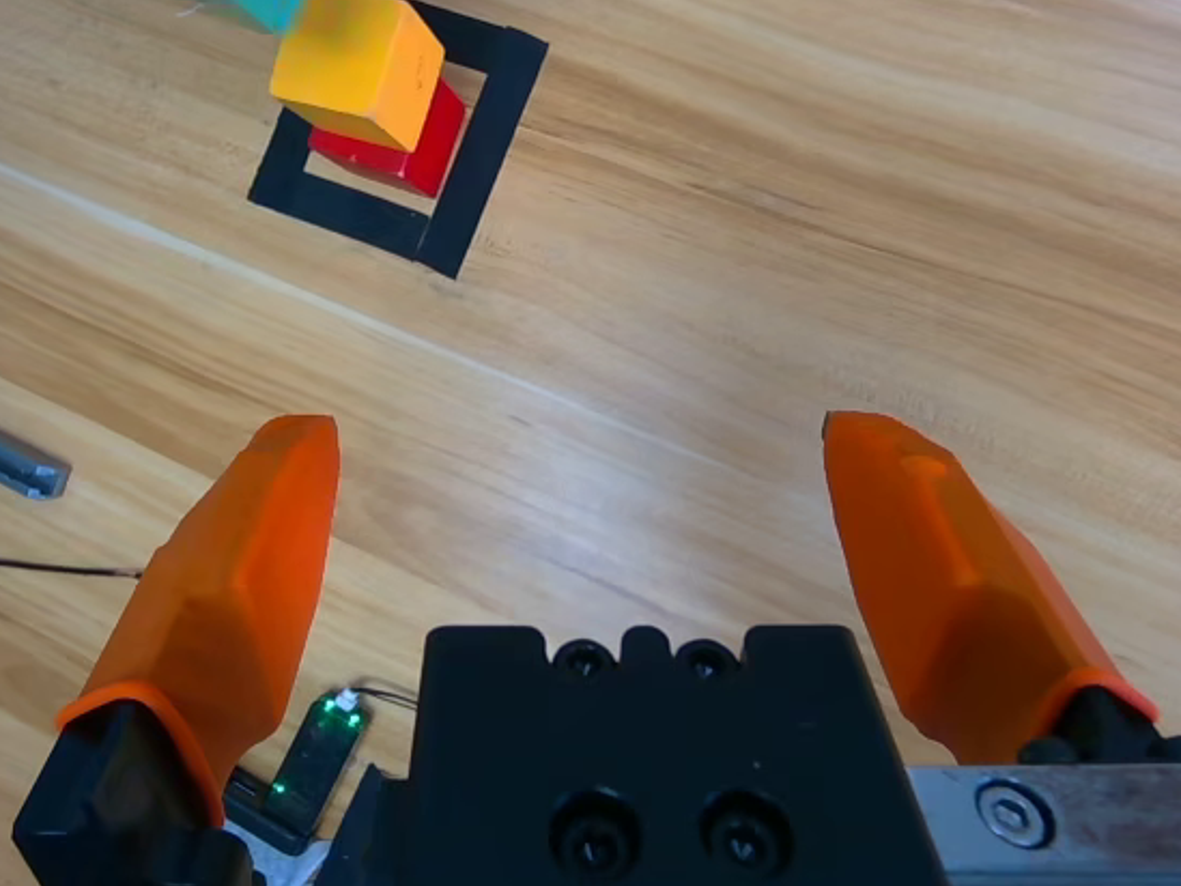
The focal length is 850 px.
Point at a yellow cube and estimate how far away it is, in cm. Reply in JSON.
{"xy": [360, 61], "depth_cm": 26.4}
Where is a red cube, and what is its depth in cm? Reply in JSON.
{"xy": [422, 168], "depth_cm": 32.7}
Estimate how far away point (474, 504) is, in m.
0.345
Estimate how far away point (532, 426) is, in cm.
34.1
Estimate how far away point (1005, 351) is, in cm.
30.7
